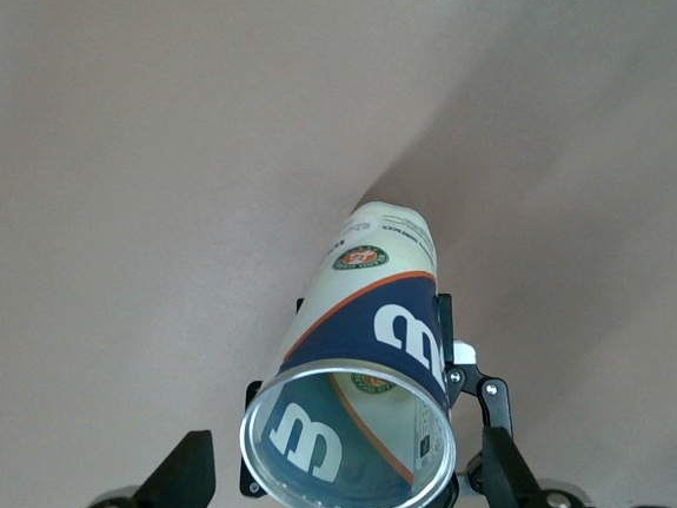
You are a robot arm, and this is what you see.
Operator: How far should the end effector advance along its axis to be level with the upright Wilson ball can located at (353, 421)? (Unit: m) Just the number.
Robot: 0.050
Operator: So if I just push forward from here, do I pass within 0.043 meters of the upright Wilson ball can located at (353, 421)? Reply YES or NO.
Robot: YES.
